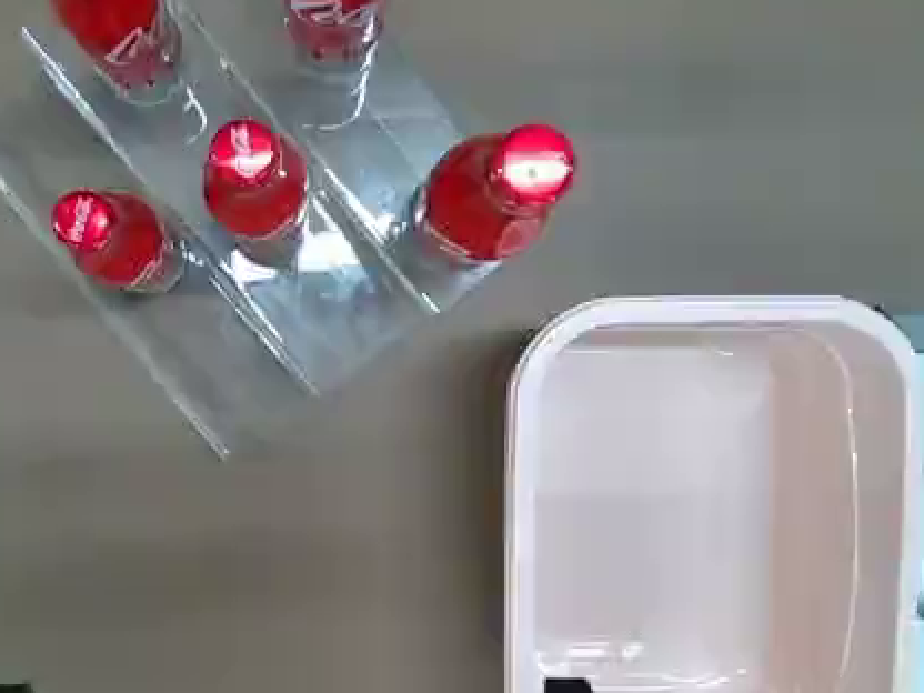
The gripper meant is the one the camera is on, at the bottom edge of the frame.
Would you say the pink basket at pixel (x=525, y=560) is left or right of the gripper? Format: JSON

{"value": "right"}

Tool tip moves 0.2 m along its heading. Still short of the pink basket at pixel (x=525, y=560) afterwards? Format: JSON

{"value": true}

